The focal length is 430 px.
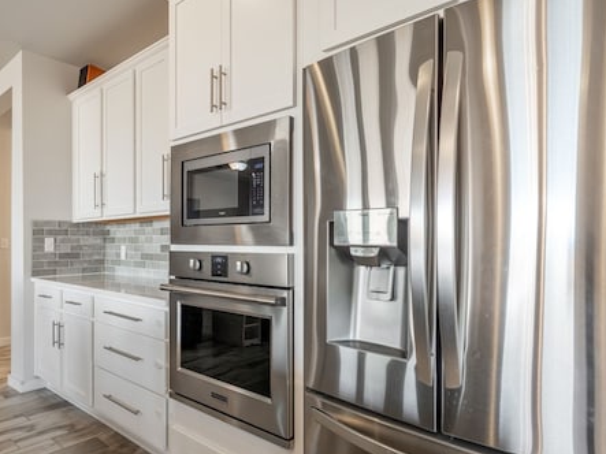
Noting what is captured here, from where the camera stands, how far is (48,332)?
291 cm

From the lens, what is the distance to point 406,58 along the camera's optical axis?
1.20 m

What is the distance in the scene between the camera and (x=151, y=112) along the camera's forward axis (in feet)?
8.64

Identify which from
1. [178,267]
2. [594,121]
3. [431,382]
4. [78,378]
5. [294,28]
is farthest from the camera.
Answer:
[78,378]

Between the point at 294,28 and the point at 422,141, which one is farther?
the point at 294,28

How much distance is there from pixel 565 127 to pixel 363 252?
558 mm

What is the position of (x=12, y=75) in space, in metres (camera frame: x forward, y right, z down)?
(3.25, -2.32, -1.21)

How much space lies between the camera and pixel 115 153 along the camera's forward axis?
2.90 metres

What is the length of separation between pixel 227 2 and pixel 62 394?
274cm

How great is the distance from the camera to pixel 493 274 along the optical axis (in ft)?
3.35

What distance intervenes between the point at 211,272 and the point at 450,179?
1065 millimetres

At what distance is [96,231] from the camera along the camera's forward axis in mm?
3538

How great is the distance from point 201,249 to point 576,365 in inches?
54.3

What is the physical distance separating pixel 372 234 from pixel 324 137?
370 mm

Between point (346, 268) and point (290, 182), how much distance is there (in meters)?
0.39

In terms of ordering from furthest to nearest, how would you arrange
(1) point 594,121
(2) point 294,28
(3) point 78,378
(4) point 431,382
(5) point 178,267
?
1. (3) point 78,378
2. (5) point 178,267
3. (2) point 294,28
4. (4) point 431,382
5. (1) point 594,121

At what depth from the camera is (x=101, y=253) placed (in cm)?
357

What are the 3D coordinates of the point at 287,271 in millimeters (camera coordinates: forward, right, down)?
(1522, -59, 161)

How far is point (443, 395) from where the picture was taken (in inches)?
42.7

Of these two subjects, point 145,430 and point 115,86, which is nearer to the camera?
point 145,430

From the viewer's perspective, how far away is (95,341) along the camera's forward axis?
2.48 m

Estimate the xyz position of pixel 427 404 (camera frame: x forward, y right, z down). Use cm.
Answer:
(111, 31, 46)
